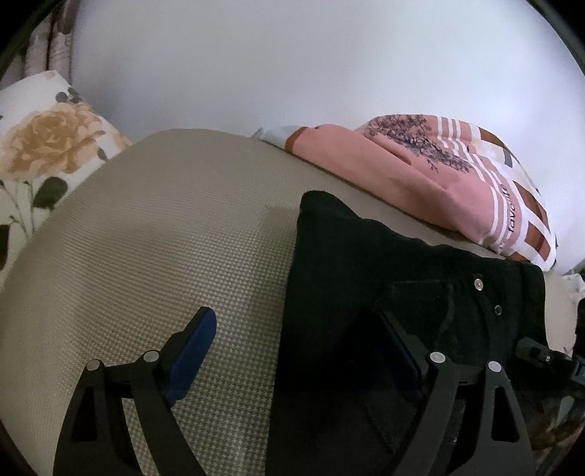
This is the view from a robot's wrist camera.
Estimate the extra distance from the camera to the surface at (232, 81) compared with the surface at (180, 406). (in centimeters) 28.4 cm.
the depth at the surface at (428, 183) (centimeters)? 23.2 cm.
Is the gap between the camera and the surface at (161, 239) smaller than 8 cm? Nope.
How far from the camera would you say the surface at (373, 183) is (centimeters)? 27.0 cm.
